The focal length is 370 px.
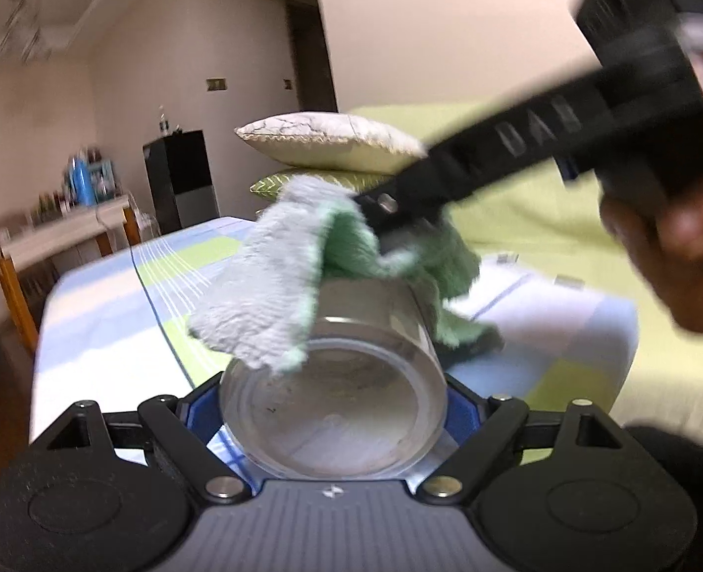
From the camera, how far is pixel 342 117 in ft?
2.755

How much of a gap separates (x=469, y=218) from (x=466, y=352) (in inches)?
38.13

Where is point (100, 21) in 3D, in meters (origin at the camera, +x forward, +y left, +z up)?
(2.058, 2.195, 2.391)

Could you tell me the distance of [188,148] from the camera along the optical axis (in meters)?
2.050

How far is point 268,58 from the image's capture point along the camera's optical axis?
245.7 centimetres

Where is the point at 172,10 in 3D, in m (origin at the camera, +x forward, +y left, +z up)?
(1.841, 1.240, 1.970)

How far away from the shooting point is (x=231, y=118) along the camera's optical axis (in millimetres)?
2287

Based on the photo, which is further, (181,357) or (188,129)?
(188,129)

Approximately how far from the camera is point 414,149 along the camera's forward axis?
965 millimetres

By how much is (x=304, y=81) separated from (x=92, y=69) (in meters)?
2.263

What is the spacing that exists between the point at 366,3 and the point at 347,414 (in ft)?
5.600

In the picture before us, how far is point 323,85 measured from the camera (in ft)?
9.045

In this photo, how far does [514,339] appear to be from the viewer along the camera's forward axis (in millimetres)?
236

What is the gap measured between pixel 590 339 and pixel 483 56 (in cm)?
124.1

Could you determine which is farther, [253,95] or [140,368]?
[253,95]

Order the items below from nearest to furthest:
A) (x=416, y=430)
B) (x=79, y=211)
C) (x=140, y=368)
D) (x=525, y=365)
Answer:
(x=416, y=430)
(x=525, y=365)
(x=140, y=368)
(x=79, y=211)

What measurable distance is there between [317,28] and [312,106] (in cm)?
73.8

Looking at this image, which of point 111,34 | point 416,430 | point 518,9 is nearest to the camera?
point 416,430

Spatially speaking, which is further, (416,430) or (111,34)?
(111,34)

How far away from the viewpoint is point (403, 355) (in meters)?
0.117

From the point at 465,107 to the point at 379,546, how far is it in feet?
4.184

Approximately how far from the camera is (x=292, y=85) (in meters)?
2.726

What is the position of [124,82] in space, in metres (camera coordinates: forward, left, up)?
(2.364, 1.919, 1.765)
